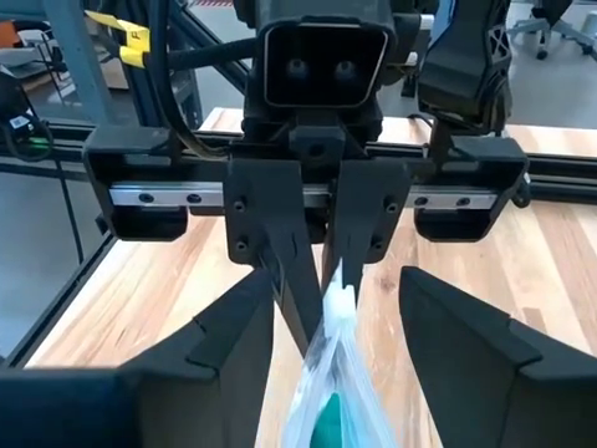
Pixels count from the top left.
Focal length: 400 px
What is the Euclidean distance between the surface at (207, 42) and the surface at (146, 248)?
~23 centimeters
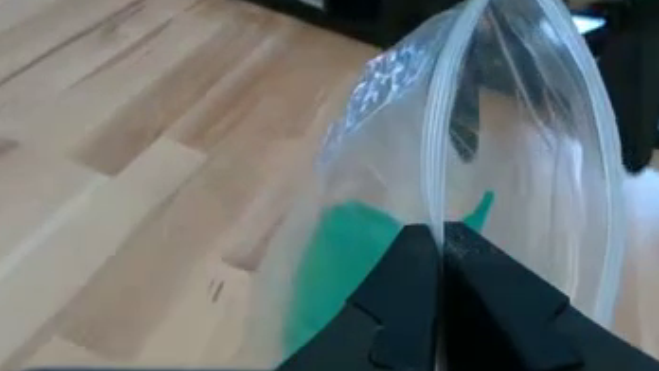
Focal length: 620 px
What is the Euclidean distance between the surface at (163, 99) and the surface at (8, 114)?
~11 centimeters
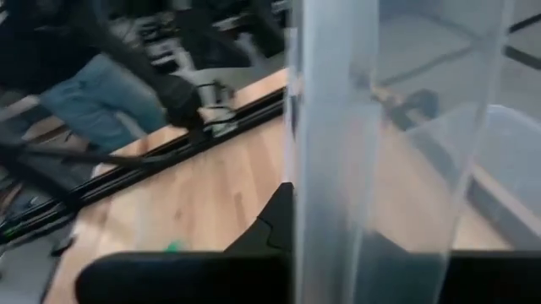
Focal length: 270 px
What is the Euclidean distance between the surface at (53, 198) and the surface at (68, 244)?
~11 centimeters
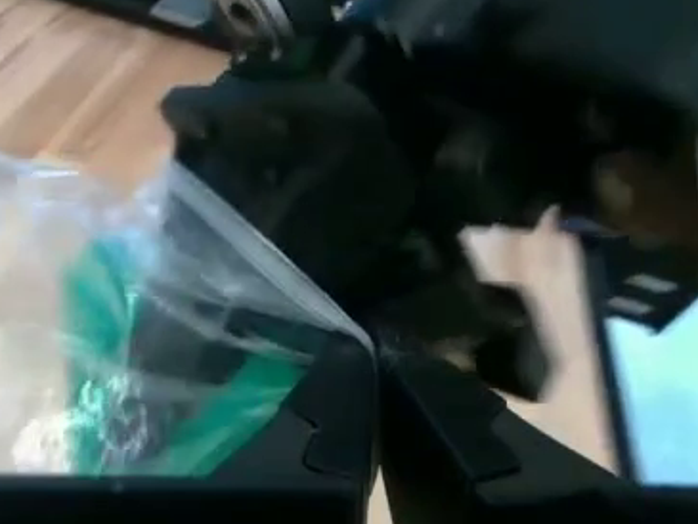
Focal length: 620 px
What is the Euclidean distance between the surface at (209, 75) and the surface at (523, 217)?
~54 centimeters
